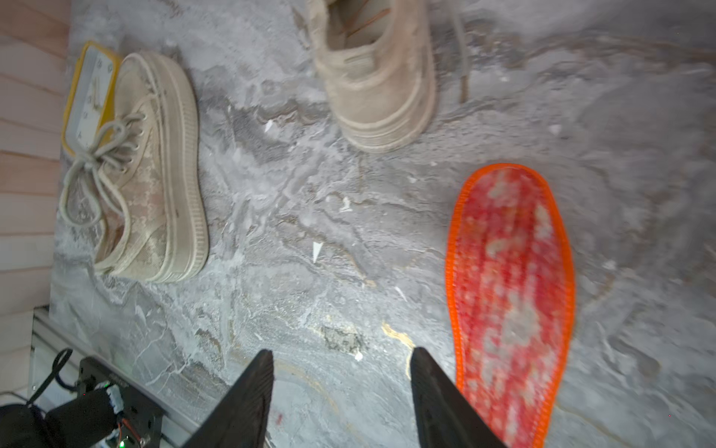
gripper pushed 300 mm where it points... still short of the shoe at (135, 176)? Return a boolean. false
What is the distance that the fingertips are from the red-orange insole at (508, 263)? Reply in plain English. The straight-line distance between the gripper tips and the red-orange insole at (508, 263) is 14 cm.
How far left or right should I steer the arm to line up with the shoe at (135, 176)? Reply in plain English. The side-to-side move that centers the gripper on the shoe at (135, 176) is 21 cm left.
